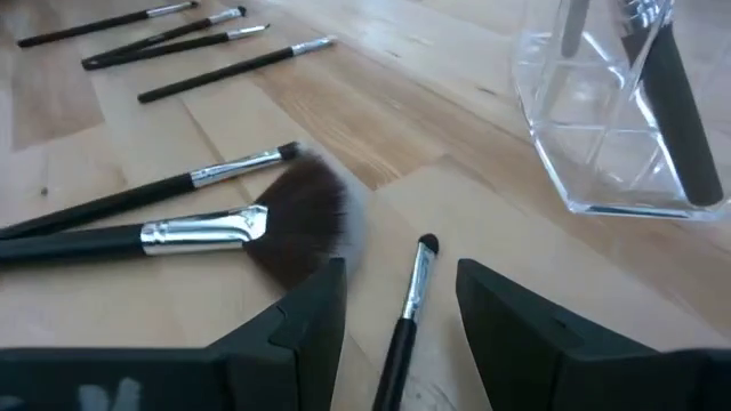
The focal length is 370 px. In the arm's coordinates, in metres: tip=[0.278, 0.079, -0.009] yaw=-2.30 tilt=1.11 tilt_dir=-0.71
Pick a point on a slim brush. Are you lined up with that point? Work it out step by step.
Slim brush: pixel (408, 299)
Going straight down, the gripper lands at: (400, 297)
Offset right in the picture ≈ 0.002 m
Offset up in the picture ≈ -0.001 m
Picture right, in the arm's axes = (cos(yaw), sin(yaw)) = (cos(-2.30), sin(-2.30)) = (-0.666, -0.746)
Picture up, in the arm's axes = (-sin(yaw), cos(yaw)) = (0.746, -0.666)
Move = offset right × picture right + offset up × picture up = 0.002 × (-0.666, -0.746) + (-0.001) × (0.746, -0.666) = (-0.002, -0.001) m
Goal = tip + move = (0.278, 0.079) + (-0.002, -0.001) = (0.276, 0.078) m
Distance to move = √((-0.002)² + (-0.001)²) = 0.002 m
Lined up (within 0.02 m)? 0.002 < 0.02, so yes
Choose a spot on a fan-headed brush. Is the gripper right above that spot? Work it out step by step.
Fan-headed brush: pixel (206, 233)
Going straight down, the gripper lands at: (400, 297)
Offset right in the picture ≈ -0.069 m
Offset up in the picture ≈ 0.024 m
Picture right, in the arm's axes = (cos(yaw), sin(yaw)) = (cos(-2.30), sin(-2.30)) = (-0.666, -0.746)
Picture up, in the arm's axes = (-sin(yaw), cos(yaw)) = (0.746, -0.666)
Move = offset right × picture right + offset up × picture up = -0.069 × (-0.666, -0.746) + 0.024 × (0.746, -0.666) = (0.064, 0.035) m
Goal = tip + move = (0.278, 0.079) + (0.064, 0.035) = (0.342, 0.114) m
Distance to move = √(0.064² + 0.035²) = 0.073 m
Lined up (within 0.02 m)? 0.073 ≥ 0.02, so no
